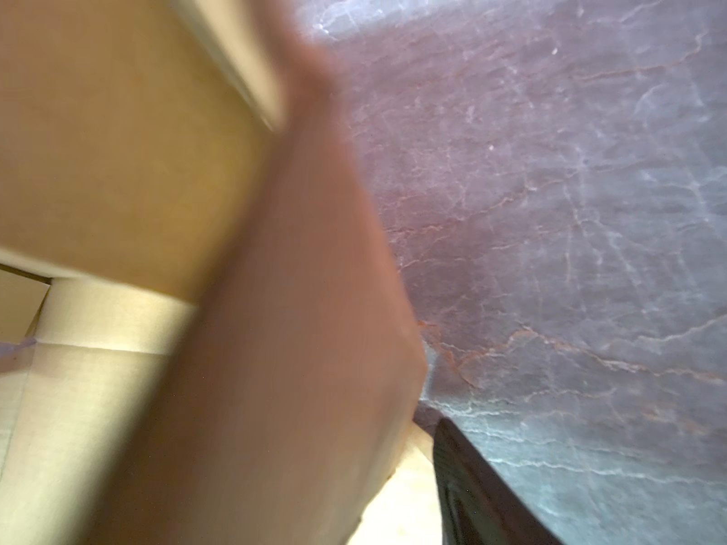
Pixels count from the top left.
- Pixel (x=611, y=245): less than 7.1 cm from camera?
a: No b: Yes
- a
- What is the distance between the camera and pixel (x=550, y=51)?
a: 33.3 cm b: 18.1 cm
- b
- Depth-wise, pixel (x=406, y=191) or pixel (x=605, y=483): which comes first?
a: pixel (x=406, y=191) b: pixel (x=605, y=483)
- b
- What depth would a depth sensor at the camera report for pixel (x=659, y=520)?
a: 13.2 cm b: 21.3 cm c: 55.4 cm d: 34.3 cm
- a
- What's the as-the-crow-flies distance from pixel (x=486, y=360) to pixel (x=586, y=274)?
a: 1.1 cm b: 3.4 cm c: 5.9 cm d: 2.0 cm
- c
